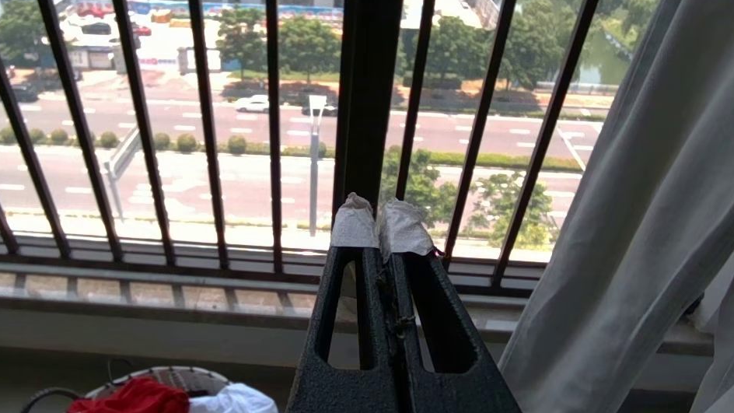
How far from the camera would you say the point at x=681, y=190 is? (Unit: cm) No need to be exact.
47
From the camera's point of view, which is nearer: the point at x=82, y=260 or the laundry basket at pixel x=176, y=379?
laundry basket at pixel x=176, y=379
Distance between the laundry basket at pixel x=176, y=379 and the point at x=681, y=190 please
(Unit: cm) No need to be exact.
85
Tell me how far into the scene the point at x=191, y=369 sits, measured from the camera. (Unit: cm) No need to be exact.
90
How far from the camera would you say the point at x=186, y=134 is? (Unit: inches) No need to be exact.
39
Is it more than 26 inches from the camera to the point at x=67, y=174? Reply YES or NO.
YES
